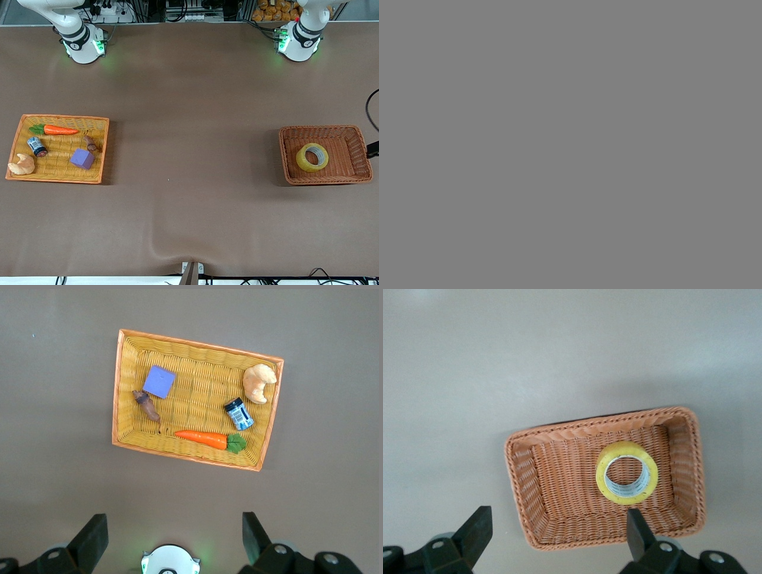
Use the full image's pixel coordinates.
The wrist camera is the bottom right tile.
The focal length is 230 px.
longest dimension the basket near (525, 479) 347 millimetres
